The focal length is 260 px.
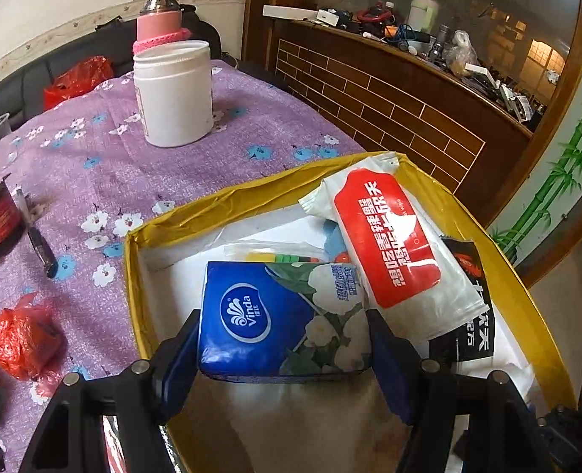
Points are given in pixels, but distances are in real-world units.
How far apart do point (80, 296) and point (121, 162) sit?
0.154 m

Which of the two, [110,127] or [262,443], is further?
[110,127]

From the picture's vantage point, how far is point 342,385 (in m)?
0.130

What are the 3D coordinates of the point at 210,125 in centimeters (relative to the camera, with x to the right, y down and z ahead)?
(-9.1, -12.8, 27.0)

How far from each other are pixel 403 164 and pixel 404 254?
0.364ft

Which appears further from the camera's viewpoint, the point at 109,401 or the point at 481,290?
the point at 481,290

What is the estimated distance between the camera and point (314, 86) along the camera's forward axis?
2.970ft

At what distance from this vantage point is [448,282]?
0.119 m

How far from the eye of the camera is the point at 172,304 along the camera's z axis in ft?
0.489

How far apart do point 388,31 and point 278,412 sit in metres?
0.979

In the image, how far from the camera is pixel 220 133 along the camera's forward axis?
27.1 cm

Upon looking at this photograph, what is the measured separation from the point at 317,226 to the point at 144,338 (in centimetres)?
14.0

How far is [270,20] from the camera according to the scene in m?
0.959

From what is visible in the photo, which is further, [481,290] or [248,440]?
[481,290]

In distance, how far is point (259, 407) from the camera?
120mm

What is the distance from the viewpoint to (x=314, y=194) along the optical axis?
0.552 ft

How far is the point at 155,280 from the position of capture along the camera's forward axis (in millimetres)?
156

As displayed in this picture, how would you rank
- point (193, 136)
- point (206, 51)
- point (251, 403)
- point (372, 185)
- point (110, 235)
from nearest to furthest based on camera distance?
point (251, 403), point (372, 185), point (110, 235), point (206, 51), point (193, 136)

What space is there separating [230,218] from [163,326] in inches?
3.25

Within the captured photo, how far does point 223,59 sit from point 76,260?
52.43 inches

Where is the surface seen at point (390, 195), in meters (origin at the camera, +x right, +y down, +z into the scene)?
(0.057, -0.024, 0.141)

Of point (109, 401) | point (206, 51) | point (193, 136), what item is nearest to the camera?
point (109, 401)

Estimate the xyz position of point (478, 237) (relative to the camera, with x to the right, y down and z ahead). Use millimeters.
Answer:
(150, 0, 169)
